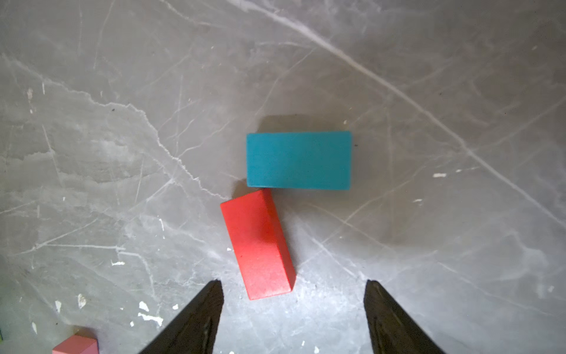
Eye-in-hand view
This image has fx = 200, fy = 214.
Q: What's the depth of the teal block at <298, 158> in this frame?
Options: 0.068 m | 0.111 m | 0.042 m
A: 0.111 m
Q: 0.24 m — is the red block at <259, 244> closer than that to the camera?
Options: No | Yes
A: Yes
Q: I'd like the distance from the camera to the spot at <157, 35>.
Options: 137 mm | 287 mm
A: 137 mm
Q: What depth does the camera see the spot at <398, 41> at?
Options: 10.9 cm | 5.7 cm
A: 10.9 cm
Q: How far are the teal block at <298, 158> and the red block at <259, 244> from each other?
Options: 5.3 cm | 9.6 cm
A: 5.3 cm
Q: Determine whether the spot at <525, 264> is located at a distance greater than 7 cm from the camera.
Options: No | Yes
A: Yes
